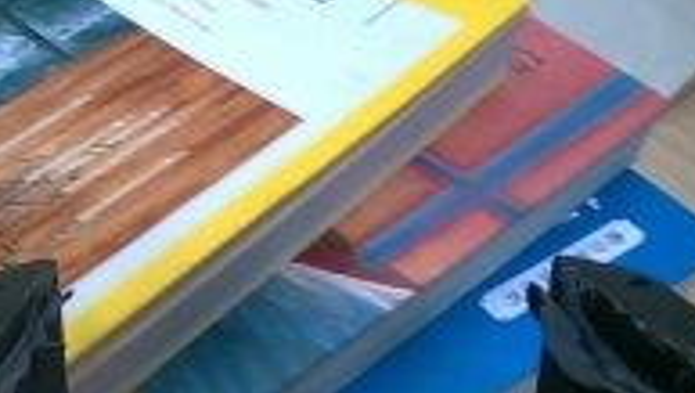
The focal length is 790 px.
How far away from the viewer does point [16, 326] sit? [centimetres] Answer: 7.6 centimeters.
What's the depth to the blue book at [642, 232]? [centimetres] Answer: 19.3 centimeters.
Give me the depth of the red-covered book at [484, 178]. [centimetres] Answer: 17.2 centimeters.
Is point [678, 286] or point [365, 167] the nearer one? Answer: Point [365, 167].
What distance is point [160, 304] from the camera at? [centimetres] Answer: 12.0 centimeters.
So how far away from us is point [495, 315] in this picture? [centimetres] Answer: 17.1 centimeters.
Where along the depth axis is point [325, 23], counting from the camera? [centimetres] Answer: 17.1 centimeters.
